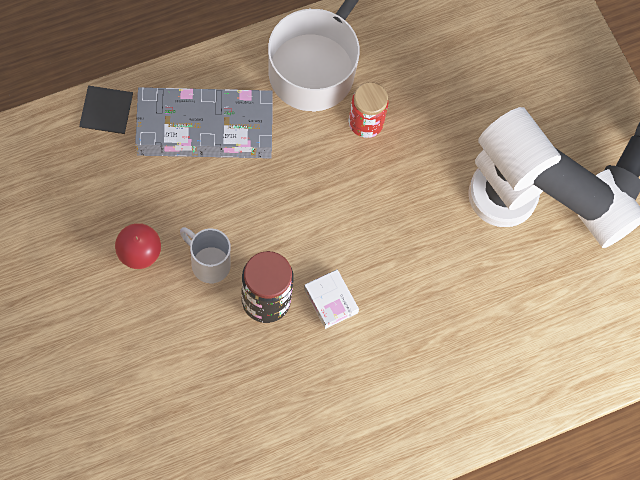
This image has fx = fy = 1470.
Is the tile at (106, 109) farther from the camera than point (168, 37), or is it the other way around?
Point (168, 37).
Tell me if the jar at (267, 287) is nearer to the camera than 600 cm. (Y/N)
Y.
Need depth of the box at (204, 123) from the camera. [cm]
271 cm.
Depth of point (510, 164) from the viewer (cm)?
248 cm.
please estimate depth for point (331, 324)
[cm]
263 cm.
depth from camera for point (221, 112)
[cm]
272 cm.
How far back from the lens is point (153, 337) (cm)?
261 cm.
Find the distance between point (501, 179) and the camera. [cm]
259 cm.
